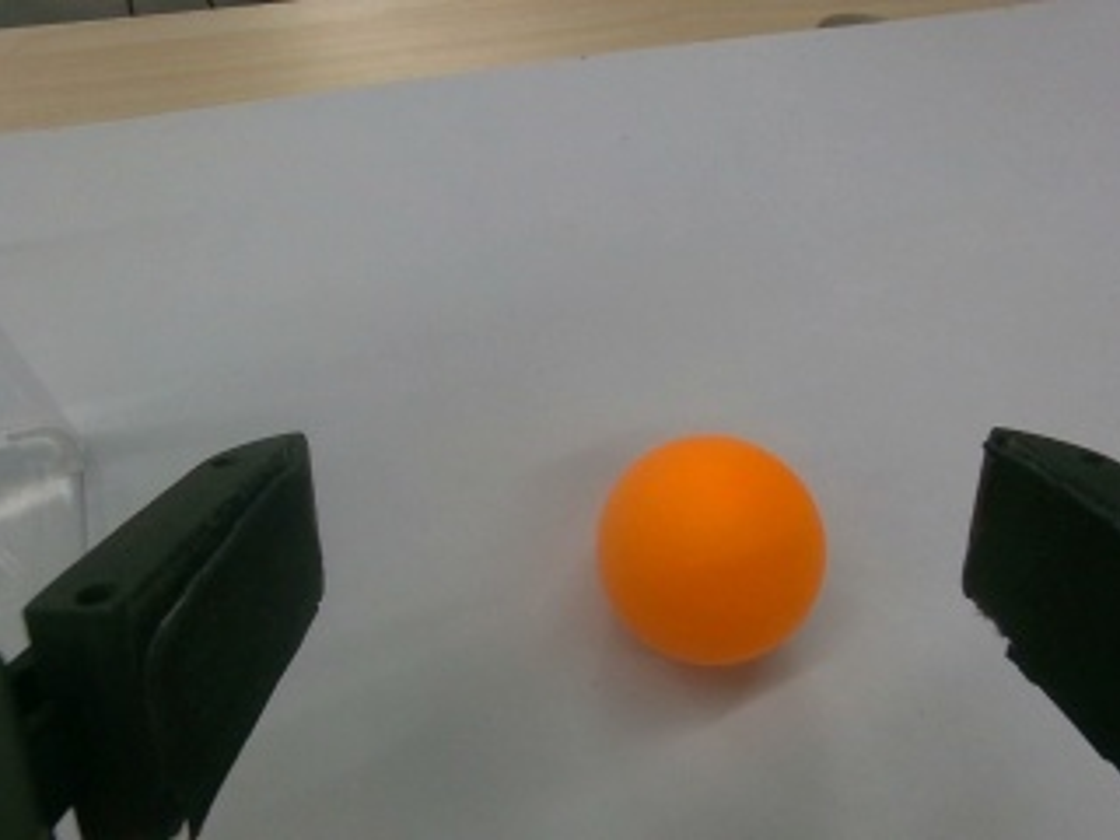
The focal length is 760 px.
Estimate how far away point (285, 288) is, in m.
0.18
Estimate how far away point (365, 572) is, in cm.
14.6
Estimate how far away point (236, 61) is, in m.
0.28
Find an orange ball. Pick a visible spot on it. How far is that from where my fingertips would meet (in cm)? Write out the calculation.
Where the fingertips would meet: pixel (636, 463), depth ≈ 11.2 cm
Orange ball: pixel (708, 526), depth ≈ 12.0 cm
Ahead = object depth - fingertip depth = 12.0 - 11.2 = 0.8 cm
Right of the fingertips ≈ 1.2 cm
Down from the fingertips ≈ 1.0 cm
Straight-line distance = √(ahead² + right² + down²) = √(0.8² + 1.2² + 1.0²) = 1.8 cm
